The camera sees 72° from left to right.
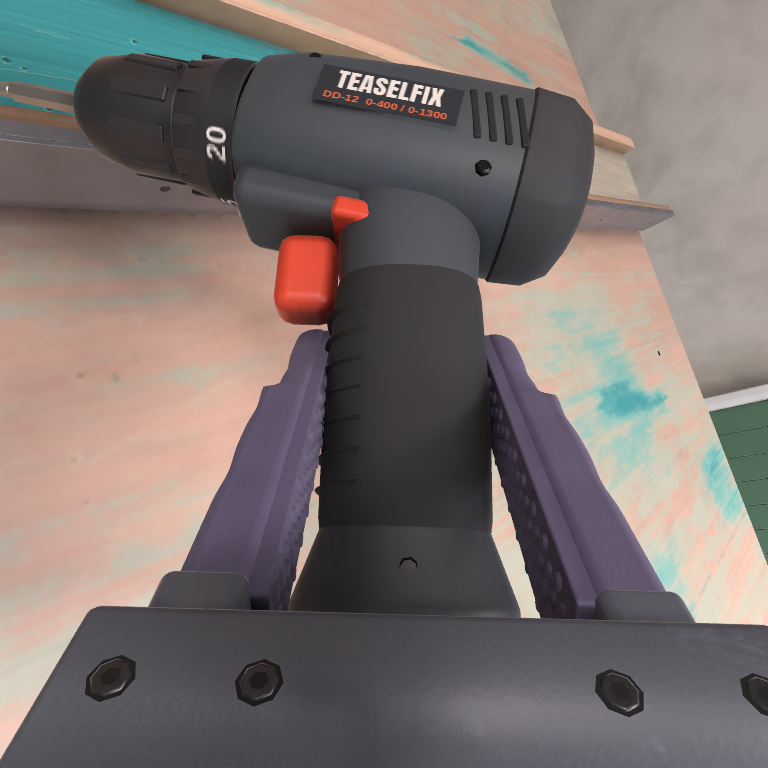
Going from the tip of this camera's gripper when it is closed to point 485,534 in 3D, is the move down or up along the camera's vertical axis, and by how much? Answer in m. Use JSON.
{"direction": "down", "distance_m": 0.044}

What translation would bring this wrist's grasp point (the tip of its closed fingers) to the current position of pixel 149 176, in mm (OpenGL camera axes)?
(-89, 64, -16)

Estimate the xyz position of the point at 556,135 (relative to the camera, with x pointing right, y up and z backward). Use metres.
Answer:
(0.048, 0.069, -0.146)

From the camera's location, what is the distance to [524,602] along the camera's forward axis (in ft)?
1.392

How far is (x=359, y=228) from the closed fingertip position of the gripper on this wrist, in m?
0.042

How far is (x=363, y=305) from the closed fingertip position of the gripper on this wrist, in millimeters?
34

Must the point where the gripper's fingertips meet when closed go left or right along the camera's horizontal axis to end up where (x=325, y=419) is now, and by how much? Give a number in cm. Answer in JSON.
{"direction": "left", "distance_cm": 2.2}

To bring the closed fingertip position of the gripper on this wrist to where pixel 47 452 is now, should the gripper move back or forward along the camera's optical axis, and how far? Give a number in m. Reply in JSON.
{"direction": "forward", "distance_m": 0.069}

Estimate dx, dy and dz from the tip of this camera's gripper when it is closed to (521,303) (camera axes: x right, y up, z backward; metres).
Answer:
(0.139, 0.076, -0.385)

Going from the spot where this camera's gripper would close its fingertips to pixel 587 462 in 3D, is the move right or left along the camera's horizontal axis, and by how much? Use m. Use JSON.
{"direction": "right", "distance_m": 0.034}

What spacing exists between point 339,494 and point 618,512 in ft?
0.198

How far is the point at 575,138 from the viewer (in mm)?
147

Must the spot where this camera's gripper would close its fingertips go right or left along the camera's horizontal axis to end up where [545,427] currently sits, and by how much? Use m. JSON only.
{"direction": "right", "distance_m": 0.029}

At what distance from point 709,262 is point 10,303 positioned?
2.391 meters

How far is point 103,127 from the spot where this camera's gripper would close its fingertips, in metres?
0.122

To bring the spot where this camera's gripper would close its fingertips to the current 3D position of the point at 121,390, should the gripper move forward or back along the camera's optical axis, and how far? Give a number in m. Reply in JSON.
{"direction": "forward", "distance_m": 0.097}

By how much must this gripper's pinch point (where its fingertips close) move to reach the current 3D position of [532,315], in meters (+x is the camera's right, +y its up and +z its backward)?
(0.153, 0.065, -0.394)

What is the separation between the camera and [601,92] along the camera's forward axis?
2229 mm

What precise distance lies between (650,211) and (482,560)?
0.807m

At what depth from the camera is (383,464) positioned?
12.2 cm
